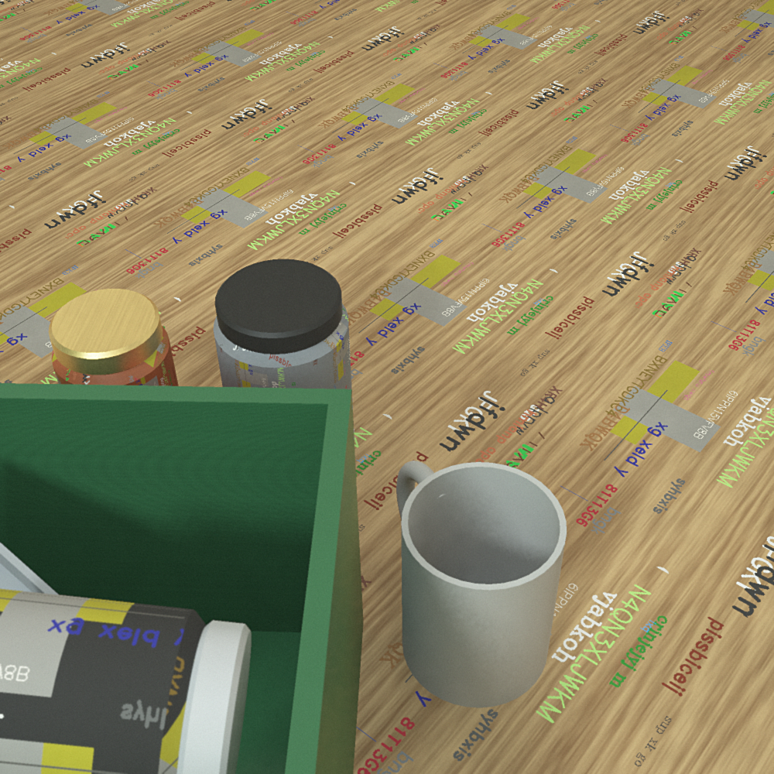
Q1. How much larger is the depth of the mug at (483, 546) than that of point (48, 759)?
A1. Just about 23.7 cm.

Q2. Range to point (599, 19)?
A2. It's 110.9 cm away.

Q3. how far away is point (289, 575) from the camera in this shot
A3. 52.8 cm, roughly.

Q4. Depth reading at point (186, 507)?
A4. It's roughly 49.6 cm from the lens.

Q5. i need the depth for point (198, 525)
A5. Depth: 50.5 cm.

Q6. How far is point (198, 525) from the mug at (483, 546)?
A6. Somewhere around 15.1 cm.

